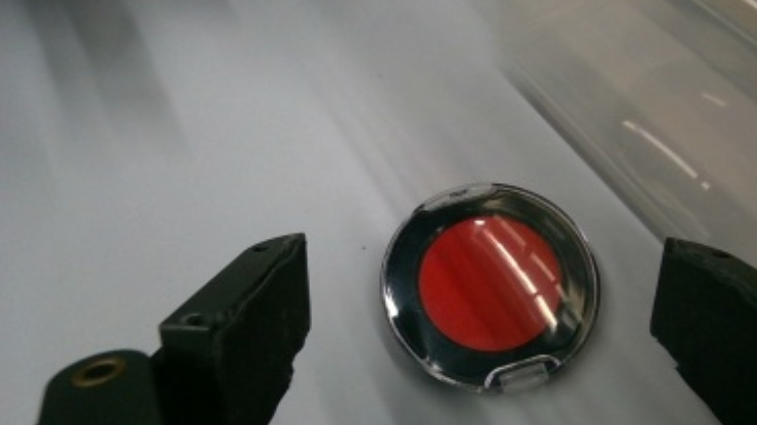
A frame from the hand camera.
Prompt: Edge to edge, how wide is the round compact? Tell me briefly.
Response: Best guess: 6.1 centimetres.

